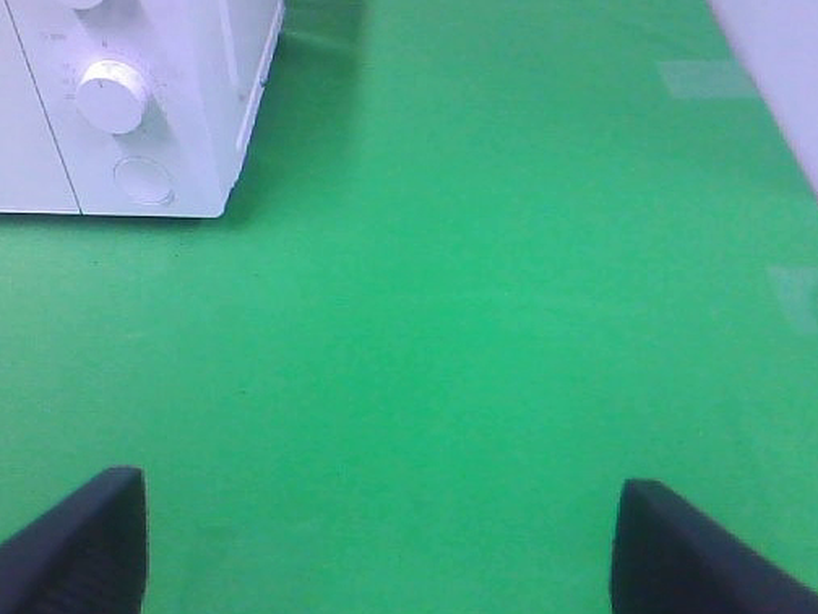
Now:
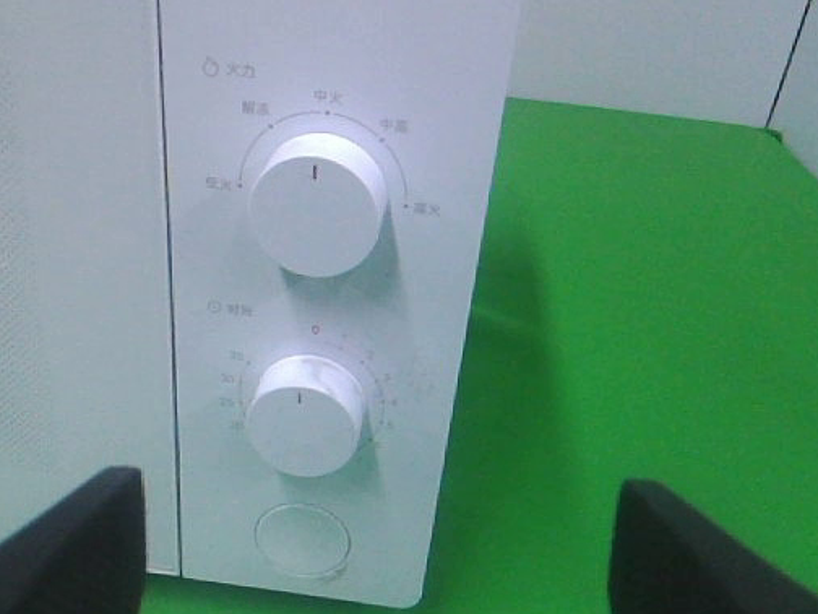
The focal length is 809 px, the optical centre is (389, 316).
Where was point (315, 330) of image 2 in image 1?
[105, 44]
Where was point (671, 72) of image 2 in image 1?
out of view
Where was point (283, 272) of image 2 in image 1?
[73, 9]
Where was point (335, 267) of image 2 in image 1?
[92, 2]
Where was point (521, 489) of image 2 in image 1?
[311, 150]
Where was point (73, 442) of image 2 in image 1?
out of view
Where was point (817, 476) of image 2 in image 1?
[521, 121]
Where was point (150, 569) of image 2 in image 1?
[62, 212]
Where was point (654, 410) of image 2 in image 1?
[423, 90]
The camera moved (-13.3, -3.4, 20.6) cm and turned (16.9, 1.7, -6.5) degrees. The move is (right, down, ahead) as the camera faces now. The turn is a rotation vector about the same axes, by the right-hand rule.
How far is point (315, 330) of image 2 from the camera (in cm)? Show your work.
In image 1: (105, 44)
Lens distortion: small
Corrected for the turn = (105, 44) rotated by (-16.9, -1.7, 6.5) degrees = (113, 261)
Shift in x = 113 − 315 = -202 px
Pixels from centre = 113 − 389 = -276 px
Depth = (focal length × move right − pixels from centre × move ahead) ÷ shift = (809 × (-13.3) − (-276) × 20.6) ÷ (-202) = (-10759.7 − (-5685.6)) ÷ (-202) = -5074.1 ÷ (-202) = 25.1 cm
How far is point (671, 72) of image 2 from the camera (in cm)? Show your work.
In image 1: out of view, so can't triangulate
Depth ≈ 92.1 cm
